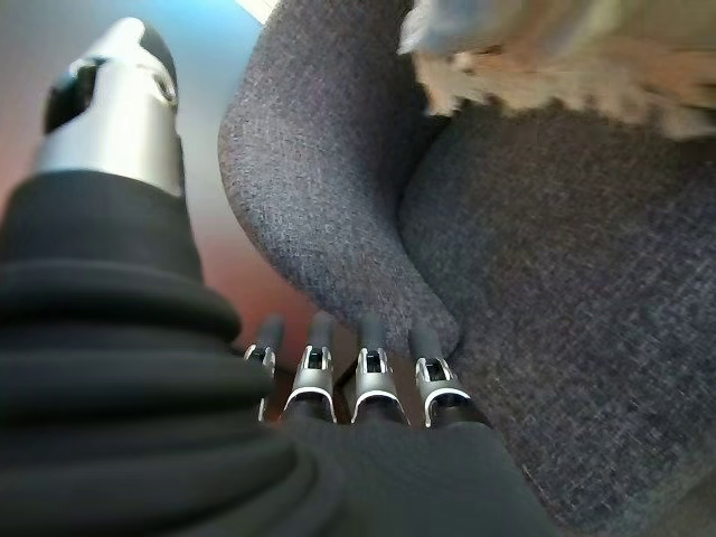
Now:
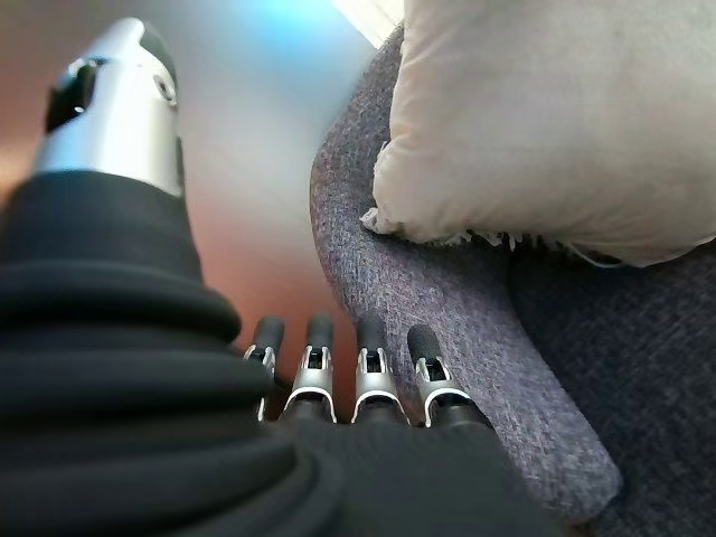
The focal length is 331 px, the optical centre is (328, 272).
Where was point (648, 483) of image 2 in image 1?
[474, 328]
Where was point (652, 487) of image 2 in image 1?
[477, 329]
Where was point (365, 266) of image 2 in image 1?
[273, 214]
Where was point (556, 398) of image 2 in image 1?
[418, 287]
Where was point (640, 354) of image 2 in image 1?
[470, 249]
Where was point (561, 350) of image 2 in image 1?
[428, 260]
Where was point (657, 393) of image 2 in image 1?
[479, 271]
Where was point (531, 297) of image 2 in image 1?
[412, 228]
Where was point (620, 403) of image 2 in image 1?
[460, 284]
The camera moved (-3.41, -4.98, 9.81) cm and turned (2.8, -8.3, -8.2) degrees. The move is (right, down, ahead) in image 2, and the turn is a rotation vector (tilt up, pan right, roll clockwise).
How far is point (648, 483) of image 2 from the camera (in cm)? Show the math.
In image 1: (474, 328)
Lens distortion: too large to triangulate
Depth by eye ≈ 23.5 cm
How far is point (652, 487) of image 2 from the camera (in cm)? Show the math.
In image 1: (477, 329)
Lens distortion: too large to triangulate
Depth by eye ≈ 23.1 cm
